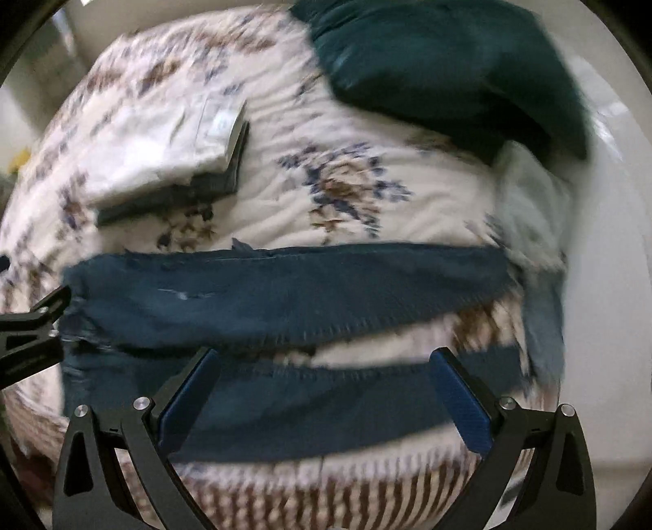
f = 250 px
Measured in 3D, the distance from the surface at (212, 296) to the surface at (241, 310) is 3 centimeters.
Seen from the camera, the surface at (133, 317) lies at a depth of 19 centimeters.
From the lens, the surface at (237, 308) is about 21 centimeters away.
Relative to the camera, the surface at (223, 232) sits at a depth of 25 centimeters.
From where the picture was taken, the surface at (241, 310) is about 21 centimeters away.
